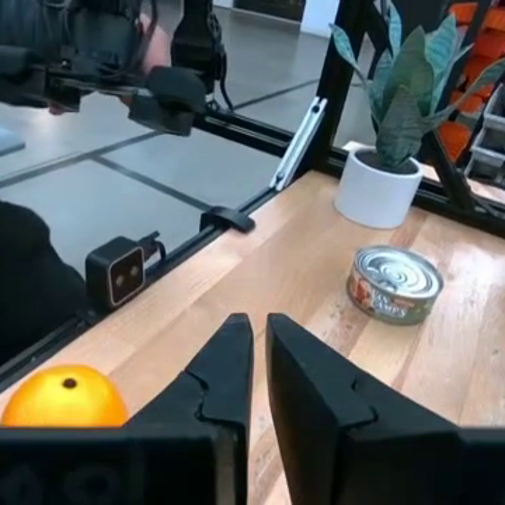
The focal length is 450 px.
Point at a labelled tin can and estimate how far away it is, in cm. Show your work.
Location: (396, 282)
Edge pixels: (352, 264), (433, 304)
Apparent size = √((433 - 352)² + (304 - 264)²) = 90 px
Real size ≈ 8.1 cm
Distance = focal length × real size / apparent size = 450 × 8.1 / 90 = 40.5 cm
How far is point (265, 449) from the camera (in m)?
0.301
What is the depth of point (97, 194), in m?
2.231
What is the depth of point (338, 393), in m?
0.066
